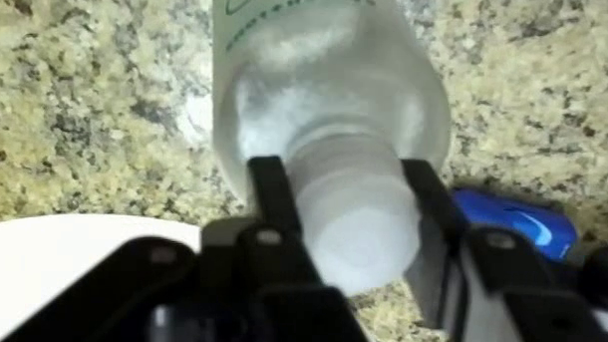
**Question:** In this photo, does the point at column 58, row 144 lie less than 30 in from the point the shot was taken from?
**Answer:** yep

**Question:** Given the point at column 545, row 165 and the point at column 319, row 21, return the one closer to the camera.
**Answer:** the point at column 319, row 21

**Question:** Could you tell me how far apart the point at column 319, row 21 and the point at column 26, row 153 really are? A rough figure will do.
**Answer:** 8 in

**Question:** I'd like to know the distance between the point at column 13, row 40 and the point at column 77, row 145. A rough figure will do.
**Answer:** 2 in

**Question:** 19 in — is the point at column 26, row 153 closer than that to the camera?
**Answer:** yep

